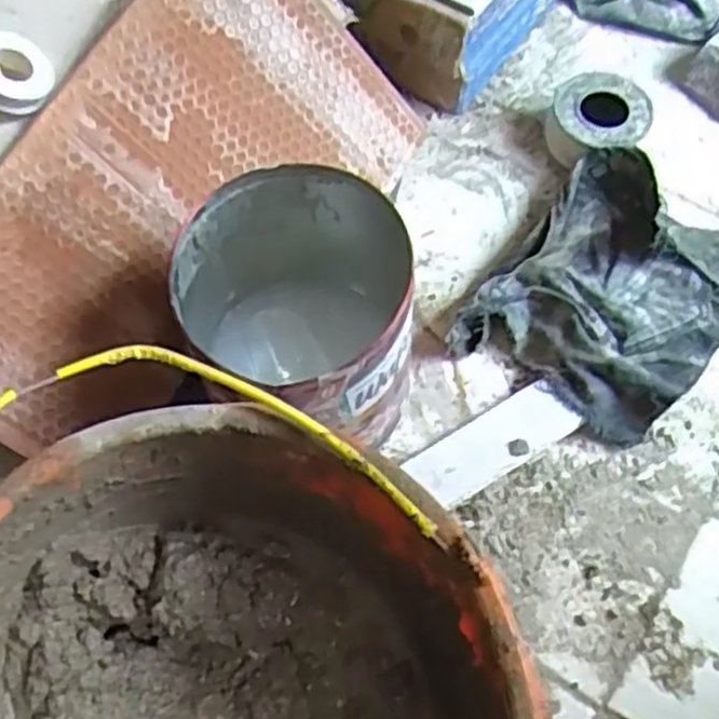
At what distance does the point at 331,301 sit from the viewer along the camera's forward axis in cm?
60.4

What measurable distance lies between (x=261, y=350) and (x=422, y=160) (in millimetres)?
236

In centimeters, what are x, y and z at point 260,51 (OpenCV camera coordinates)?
(-7.1, -22.2, 59.9)

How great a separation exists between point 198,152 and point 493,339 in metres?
0.256

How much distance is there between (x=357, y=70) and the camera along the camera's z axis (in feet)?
2.152

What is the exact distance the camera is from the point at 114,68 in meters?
0.540

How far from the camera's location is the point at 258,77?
59.5 cm

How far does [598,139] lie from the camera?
0.688 m

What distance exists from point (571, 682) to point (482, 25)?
50.2 centimetres

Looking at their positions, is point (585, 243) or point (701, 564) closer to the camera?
point (701, 564)

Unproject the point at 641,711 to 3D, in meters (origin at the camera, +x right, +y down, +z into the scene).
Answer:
(0.181, 0.226, 0.525)

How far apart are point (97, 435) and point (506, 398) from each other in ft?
1.045

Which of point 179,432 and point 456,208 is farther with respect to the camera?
point 456,208

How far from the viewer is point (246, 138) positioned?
604 millimetres

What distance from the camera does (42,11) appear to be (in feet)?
1.964

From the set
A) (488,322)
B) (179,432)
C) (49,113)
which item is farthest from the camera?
(488,322)

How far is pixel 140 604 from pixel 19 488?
0.342ft

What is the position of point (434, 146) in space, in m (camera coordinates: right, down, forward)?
(0.065, -0.186, 0.725)

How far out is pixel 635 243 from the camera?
673 millimetres

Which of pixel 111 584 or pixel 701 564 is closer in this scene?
pixel 111 584

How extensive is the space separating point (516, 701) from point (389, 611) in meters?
0.104

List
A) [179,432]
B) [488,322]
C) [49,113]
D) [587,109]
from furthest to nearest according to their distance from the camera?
[587,109] > [488,322] > [49,113] > [179,432]

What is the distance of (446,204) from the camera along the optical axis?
697 millimetres
